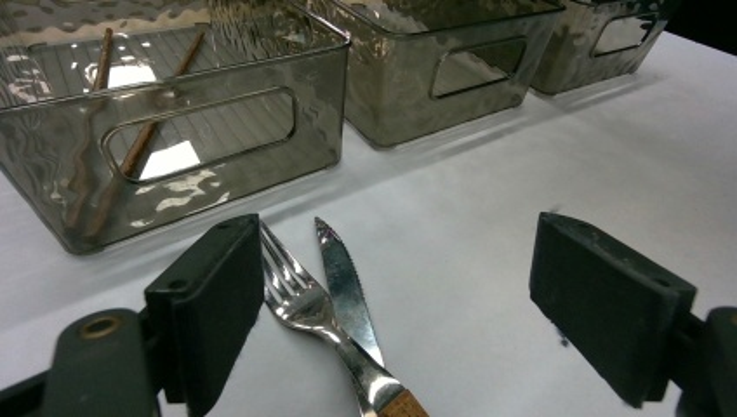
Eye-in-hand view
[request] What's the camera depth reading for point column 644, row 23 in millimetres?
[reply] About 328 mm.
[request] Point column 376, row 254 is how far from the camera in millimetres?
[reply] About 192 mm.
[request] does point column 577, row 329 exceed 63 mm in distance from the camera
(yes/no)
[reply] Yes.
